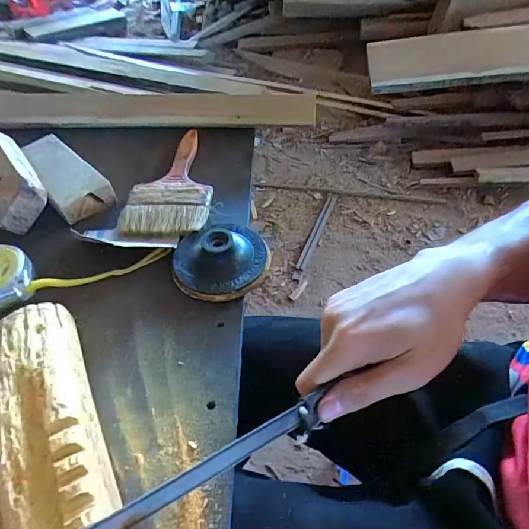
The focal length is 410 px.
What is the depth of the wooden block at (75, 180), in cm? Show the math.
Endpoints: (48, 134), (92, 215)
Actual span ≈ 10.5 cm
Apparent span = √((92 - 48)² + (215 - 134)²) = 92 px
Depth = focal length × actual span / apparent span = 410 × 10.5 / 92 = 46.8 cm
